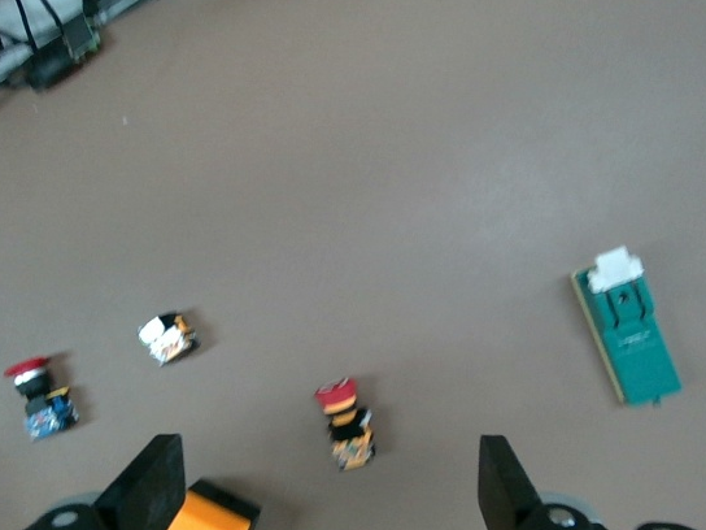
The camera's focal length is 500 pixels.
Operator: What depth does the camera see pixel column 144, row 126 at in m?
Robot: 0.519
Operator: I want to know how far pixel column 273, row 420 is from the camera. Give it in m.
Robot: 0.485
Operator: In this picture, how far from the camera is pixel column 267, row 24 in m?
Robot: 0.497
